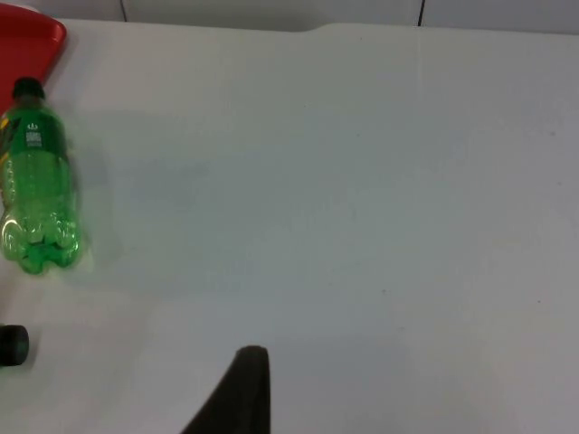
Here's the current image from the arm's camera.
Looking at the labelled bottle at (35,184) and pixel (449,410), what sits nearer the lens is pixel (449,410).
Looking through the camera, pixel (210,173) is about 55.5 centimetres away.
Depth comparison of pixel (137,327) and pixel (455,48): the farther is pixel (455,48).
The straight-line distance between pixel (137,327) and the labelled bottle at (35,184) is 15.2 centimetres.
